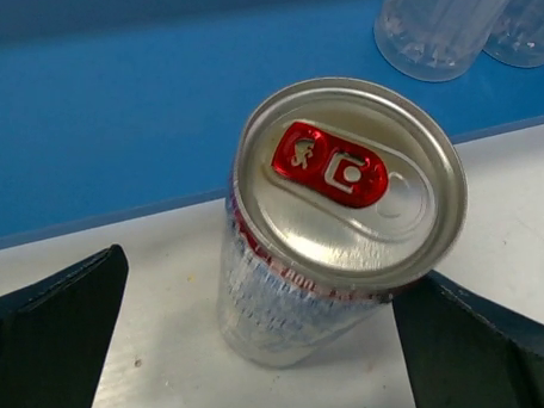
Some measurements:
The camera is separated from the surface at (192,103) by 25 centimetres.
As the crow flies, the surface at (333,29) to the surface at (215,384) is 21 centimetres.
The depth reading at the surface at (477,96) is 28 centimetres.
